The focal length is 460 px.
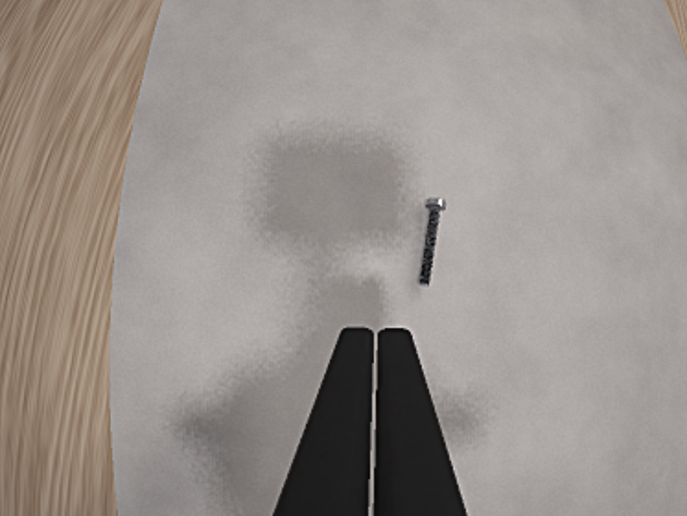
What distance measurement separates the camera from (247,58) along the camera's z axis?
177 mm

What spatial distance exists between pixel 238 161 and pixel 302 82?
0.043 meters

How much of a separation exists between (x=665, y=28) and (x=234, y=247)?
0.279m

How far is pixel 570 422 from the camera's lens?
15.8cm

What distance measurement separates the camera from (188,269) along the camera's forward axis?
0.159 m

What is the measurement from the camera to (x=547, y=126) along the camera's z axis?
182mm

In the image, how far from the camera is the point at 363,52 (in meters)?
0.182

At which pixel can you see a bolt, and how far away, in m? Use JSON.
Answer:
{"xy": [431, 238], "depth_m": 0.162}

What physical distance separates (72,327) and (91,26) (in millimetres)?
140

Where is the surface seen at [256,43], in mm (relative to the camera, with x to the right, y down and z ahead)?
(-38, -92, 179)

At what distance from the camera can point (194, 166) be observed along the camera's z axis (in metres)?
0.167

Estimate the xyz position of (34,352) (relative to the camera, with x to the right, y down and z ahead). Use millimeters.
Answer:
(-122, 37, 148)

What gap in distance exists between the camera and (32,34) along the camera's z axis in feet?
0.572

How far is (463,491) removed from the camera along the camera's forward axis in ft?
0.493
